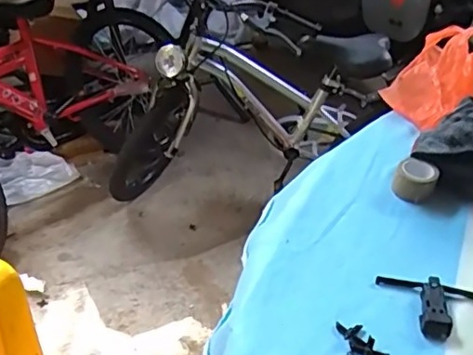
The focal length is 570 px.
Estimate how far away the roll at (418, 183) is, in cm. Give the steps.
Endpoints: (422, 160), (406, 202)
Actual span ≈ 4.1 cm
Span in the image = √((422 - 406)² + (202 - 160)²) = 45 px
Distance from the camera = focal length · actual span / span in the image = 570 · 4.1 / 45 = 51.9 cm
